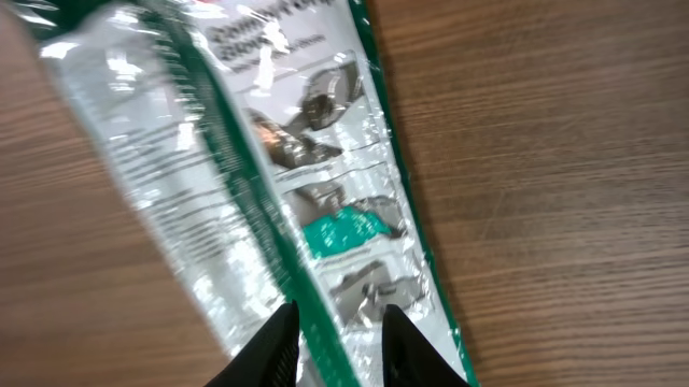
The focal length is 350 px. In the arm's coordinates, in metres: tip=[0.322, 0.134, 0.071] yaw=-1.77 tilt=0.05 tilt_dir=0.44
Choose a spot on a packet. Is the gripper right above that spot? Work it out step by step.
Packet: at (223, 91)
Spot straight below the gripper: (346, 208)
Error right in the image ≈ -0.051 m
Error up in the image ≈ 0.052 m
Image right, in the arm's axes = (cos(yaw), sin(yaw)) = (cos(-1.77), sin(-1.77)) = (-0.198, -0.980)
Image up, in the arm's axes = (-sin(yaw), cos(yaw)) = (0.980, -0.198)
Move = error right * image right + error up * image up = -0.051 * (-0.198, -0.980) + 0.052 * (0.980, -0.198) = (0.061, 0.040) m
New position = tip + move = (0.322, 0.134) + (0.061, 0.040) = (0.383, 0.174) m
Distance to move = sqrt(0.061^2 + 0.040^2) = 0.073 m
Lined up (within 0.02 m)? 0.073 >= 0.02, so no
